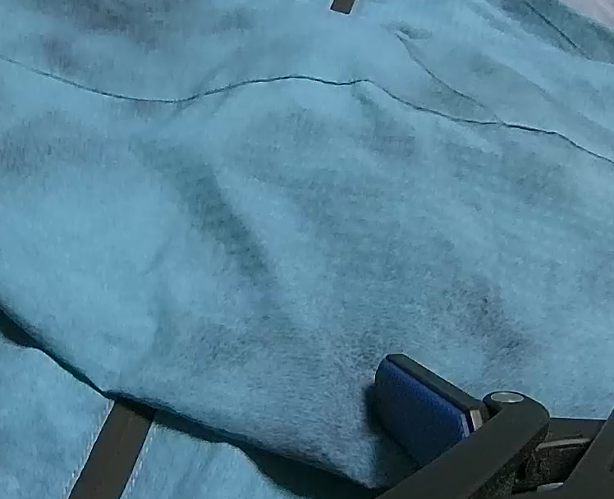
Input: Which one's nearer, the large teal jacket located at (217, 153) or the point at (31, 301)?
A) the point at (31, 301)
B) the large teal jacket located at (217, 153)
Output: A
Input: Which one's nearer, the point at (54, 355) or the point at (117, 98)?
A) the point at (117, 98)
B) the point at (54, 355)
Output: B
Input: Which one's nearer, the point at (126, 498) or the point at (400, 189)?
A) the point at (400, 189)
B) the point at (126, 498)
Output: B
